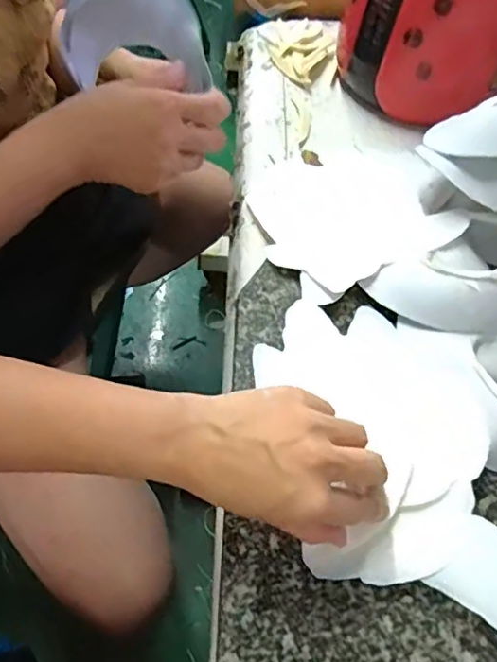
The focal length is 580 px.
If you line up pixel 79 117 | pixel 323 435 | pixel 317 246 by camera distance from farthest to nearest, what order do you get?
pixel 317 246, pixel 79 117, pixel 323 435

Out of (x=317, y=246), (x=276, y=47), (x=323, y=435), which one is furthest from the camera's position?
(x=276, y=47)

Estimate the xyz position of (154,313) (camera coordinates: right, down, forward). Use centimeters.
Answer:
(-24.3, -4.6, 142.5)

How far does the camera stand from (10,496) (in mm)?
542

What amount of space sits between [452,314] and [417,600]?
0.597 feet

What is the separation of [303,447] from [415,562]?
0.109m

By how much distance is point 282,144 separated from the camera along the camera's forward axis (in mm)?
582

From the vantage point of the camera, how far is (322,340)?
422 mm

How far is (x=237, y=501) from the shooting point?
0.956 feet

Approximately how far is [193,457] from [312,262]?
224 millimetres

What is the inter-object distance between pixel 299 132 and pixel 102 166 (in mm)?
249

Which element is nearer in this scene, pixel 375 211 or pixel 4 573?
pixel 375 211

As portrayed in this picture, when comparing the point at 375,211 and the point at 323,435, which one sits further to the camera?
the point at 375,211

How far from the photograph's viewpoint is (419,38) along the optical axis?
53.2 cm

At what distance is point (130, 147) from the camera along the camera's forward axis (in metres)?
0.415

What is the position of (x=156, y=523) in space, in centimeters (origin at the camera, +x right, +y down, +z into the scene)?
(-9.4, 18.8, 57.0)

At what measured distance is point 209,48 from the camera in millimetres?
2069

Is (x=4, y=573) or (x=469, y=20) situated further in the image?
(x=4, y=573)

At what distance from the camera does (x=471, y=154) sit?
17.02 inches

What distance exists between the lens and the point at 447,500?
36.1 centimetres

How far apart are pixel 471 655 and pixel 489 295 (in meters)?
0.210

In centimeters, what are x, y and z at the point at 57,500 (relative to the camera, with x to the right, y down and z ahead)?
(-19.1, 16.6, 55.4)

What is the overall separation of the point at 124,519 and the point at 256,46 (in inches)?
21.88
